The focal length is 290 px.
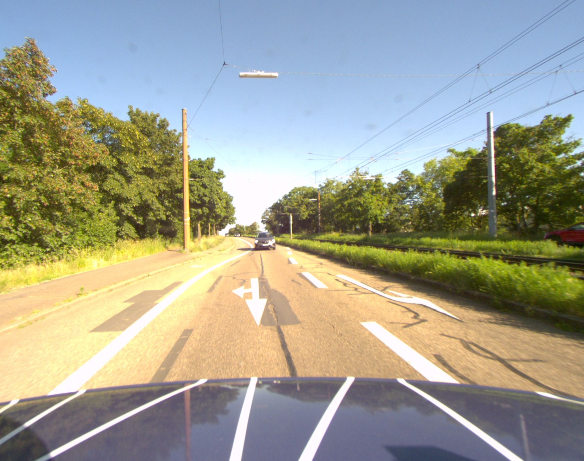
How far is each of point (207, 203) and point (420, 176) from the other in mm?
45496

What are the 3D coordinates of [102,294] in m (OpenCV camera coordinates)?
(-5.23, 1.77, 7.17)

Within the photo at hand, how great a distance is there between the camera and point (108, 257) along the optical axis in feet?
44.7

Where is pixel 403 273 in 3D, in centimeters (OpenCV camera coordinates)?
(331, 132, 930)

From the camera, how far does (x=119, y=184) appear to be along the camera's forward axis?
64.4ft

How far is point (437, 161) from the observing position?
2480 inches

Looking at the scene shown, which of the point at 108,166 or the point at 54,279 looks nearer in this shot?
the point at 54,279

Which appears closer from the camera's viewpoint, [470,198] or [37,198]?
[37,198]

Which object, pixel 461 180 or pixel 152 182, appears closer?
pixel 152 182

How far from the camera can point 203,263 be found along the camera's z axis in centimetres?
1574

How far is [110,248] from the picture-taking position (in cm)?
1607

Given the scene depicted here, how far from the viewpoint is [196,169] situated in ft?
84.2

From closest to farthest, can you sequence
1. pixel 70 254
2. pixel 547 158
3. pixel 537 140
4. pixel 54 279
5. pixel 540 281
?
pixel 540 281 → pixel 54 279 → pixel 70 254 → pixel 537 140 → pixel 547 158

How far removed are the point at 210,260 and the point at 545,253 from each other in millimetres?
16363

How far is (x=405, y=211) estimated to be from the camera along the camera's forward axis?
58.4 meters

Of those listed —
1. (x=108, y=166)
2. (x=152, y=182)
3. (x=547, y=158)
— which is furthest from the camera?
(x=547, y=158)

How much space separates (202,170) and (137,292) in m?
19.8

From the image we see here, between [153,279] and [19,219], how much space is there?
603 centimetres

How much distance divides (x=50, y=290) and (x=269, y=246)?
20.9 m

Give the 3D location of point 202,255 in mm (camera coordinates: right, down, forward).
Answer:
(-6485, 1831, 19708)

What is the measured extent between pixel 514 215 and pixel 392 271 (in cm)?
2892

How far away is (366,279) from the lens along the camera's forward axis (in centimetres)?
937

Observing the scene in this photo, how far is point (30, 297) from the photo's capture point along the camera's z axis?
22.3 ft
